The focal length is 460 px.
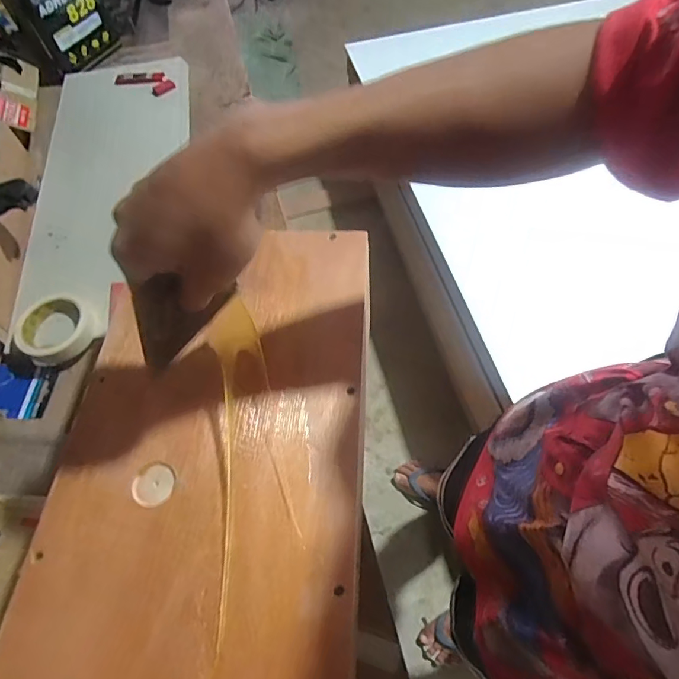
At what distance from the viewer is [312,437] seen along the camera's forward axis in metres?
0.387

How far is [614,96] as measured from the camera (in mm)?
244

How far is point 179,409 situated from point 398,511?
1.053 m

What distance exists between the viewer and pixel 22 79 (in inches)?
37.79

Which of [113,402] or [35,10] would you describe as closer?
[113,402]

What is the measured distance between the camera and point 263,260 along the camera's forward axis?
1.597 ft

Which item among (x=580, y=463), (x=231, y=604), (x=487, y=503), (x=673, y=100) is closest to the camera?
(x=673, y=100)

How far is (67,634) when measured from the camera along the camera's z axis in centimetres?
33.0

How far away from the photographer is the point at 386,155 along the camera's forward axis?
0.874 ft

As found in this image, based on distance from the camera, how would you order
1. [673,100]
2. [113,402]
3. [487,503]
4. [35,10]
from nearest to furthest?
[673,100] < [113,402] < [487,503] < [35,10]

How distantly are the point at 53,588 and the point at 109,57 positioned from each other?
3.733 feet

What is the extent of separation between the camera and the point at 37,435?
597 millimetres

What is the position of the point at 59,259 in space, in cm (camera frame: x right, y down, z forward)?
(-44.2, -12.6, 73.1)

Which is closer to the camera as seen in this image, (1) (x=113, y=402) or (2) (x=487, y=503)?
(1) (x=113, y=402)

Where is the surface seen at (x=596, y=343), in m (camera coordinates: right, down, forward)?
(0.598, 0.010, 1.079)

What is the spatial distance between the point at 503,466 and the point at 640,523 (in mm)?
282

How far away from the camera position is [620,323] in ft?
3.430

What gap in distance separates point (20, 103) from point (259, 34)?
154.7 cm

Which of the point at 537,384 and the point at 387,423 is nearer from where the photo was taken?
the point at 537,384

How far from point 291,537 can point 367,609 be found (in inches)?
7.26

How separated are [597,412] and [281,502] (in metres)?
0.276

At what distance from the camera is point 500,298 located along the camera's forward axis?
3.704 ft

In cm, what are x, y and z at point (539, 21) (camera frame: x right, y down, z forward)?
(82.9, -131.7, 192.1)
